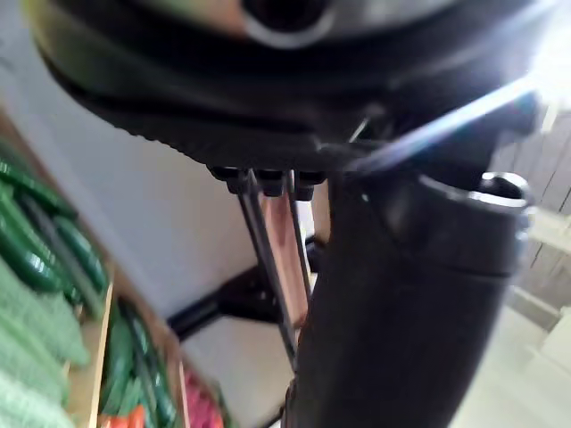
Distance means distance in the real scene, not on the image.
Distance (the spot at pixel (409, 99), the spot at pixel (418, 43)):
0.8 centimeters
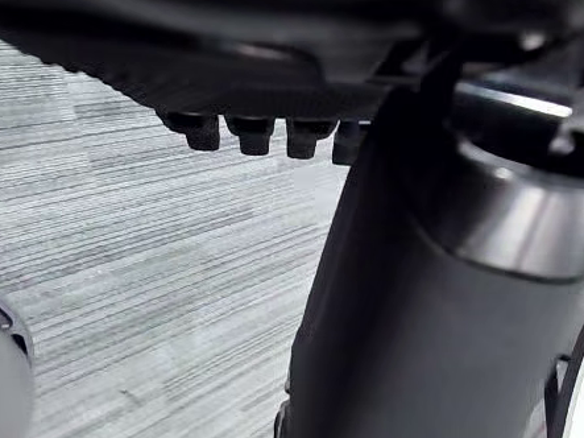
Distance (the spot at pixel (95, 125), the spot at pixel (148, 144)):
7.8 centimeters
